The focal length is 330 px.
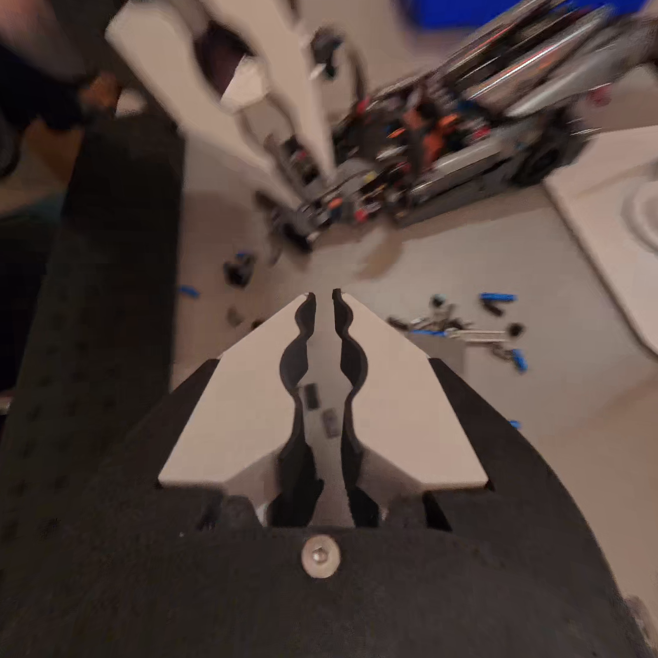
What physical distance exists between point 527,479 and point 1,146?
1.100 feet

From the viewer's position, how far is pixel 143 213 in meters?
0.273

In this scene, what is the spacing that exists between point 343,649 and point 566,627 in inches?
1.14

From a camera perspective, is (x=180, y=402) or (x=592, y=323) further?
(x=592, y=323)

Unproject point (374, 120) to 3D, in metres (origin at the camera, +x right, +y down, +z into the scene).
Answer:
(0.041, -0.187, 0.296)

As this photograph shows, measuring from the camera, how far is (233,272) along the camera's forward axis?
258 millimetres

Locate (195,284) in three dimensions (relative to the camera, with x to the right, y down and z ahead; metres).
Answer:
(-0.107, -0.036, 0.264)

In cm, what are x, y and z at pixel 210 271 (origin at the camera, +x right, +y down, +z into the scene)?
(-9.7, -4.8, 27.0)

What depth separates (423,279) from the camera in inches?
10.20

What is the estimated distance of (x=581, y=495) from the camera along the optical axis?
0.636 feet

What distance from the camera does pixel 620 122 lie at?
1.066 ft

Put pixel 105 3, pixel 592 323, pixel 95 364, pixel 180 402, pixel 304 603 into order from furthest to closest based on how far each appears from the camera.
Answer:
pixel 592 323 > pixel 95 364 > pixel 105 3 > pixel 180 402 > pixel 304 603

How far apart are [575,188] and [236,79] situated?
0.372 m

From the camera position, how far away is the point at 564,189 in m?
0.287

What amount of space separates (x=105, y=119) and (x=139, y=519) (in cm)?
40.7

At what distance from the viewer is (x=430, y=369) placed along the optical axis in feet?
0.299

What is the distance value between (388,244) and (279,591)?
25.8 cm

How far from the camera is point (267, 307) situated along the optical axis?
0.254 metres

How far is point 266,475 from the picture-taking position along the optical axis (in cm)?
6.8

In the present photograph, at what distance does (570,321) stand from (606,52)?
18.4 centimetres

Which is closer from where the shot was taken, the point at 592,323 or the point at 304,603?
the point at 304,603

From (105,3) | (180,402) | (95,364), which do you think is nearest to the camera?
(180,402)

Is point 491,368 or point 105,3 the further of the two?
point 491,368
